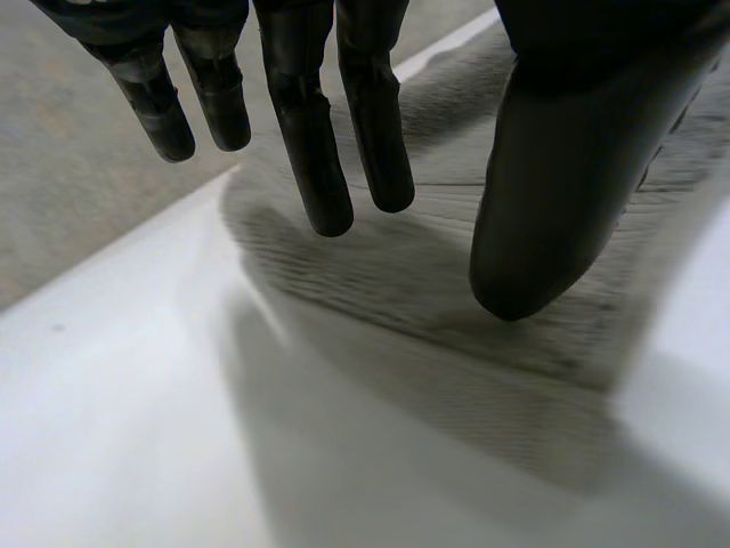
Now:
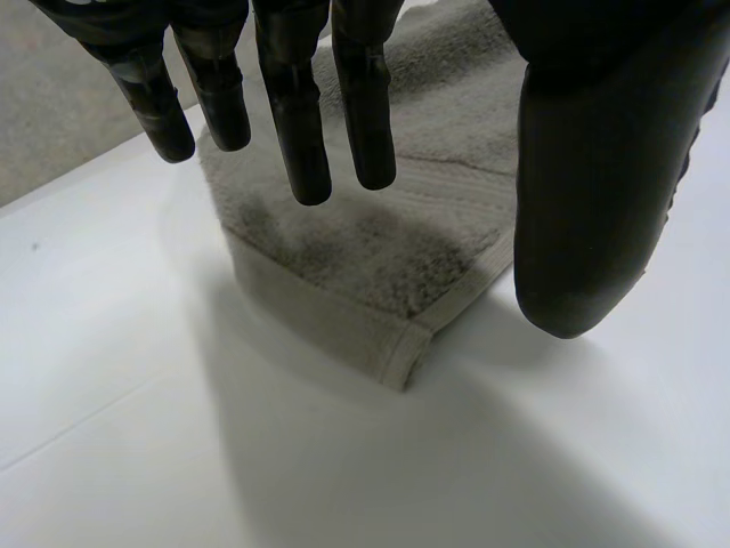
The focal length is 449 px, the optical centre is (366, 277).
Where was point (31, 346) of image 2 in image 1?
[41, 447]
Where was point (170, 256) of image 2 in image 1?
[197, 331]
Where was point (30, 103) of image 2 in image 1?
[67, 185]
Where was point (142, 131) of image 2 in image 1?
[173, 203]
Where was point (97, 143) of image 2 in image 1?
[130, 217]
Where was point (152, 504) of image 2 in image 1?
out of view
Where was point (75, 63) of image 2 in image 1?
[110, 144]
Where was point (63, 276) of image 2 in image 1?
[83, 360]
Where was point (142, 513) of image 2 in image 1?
out of view
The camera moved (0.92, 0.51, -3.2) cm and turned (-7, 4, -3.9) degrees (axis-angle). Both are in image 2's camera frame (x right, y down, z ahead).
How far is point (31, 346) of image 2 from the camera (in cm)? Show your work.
Match in image 1: (41, 447)
Lens distortion: small
With the camera's turn undone = (41, 447) rotated by (7, -4, 3.9) degrees = (-6, 371)
Disparity in x = -6 - 31 = -37 px
Pixels from centre = -6 - 366 = -372 px
Depth = (focal length * move right - pixels from centre * move ahead) / disparity = (449 * 0.92 - (-372) * (-3.2)) / (-37) = (413.08 - 1190.4) / (-37) = -777.32 / (-37) = 21.0 cm
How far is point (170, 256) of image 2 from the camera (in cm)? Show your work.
Match in image 1: (197, 331)
Lens distortion: small
With the camera's turn undone = (197, 331) rotated by (7, -4, 3.9) degrees = (160, 264)
Disparity in x = 160 - 170 = -10 px
Pixels from centre = 160 - 366 = -206 px
Depth = (focal length * move right - pixels from centre * move ahead) / disparity = (449 * 0.92 - (-206) * (-3.2)) / (-10) = (413.08 - 659.2) / (-10) = -246.12 / (-10) = 24.6 cm
